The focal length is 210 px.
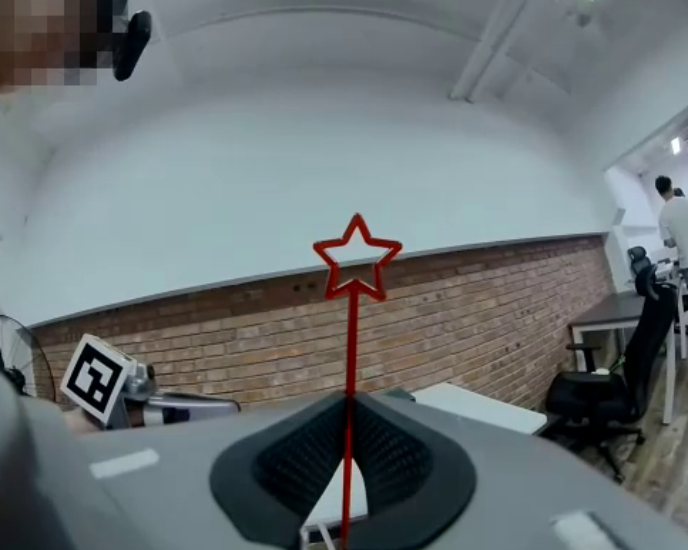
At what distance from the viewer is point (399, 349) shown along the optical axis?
100.4 cm

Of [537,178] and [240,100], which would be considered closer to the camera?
[240,100]

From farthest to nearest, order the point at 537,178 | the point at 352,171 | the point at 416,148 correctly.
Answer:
the point at 537,178
the point at 416,148
the point at 352,171

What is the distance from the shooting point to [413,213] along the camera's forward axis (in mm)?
1062

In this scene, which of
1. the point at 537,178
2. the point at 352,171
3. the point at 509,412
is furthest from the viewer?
the point at 537,178

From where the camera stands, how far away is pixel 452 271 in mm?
1150

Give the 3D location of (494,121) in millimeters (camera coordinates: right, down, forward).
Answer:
(1314, -1379, 1447)

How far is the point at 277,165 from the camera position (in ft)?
3.463

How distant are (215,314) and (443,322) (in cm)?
117.1

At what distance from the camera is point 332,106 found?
1225mm

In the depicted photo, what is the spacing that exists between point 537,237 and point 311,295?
4.986ft

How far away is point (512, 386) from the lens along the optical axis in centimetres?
99.9

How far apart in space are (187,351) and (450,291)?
4.658 ft

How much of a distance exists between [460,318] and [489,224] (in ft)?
1.906

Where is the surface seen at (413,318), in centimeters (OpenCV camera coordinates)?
(35.8, 22.1, 105.5)

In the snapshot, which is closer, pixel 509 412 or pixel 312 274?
pixel 509 412

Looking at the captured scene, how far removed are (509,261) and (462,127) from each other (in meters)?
1.055

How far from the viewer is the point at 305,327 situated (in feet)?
3.255

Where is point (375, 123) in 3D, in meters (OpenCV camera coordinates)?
(0.193, -0.973, 1.221)

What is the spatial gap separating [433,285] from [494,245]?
488mm

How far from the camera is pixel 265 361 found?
0.929 m

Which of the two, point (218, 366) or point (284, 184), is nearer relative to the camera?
point (218, 366)

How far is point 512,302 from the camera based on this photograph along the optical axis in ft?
3.756
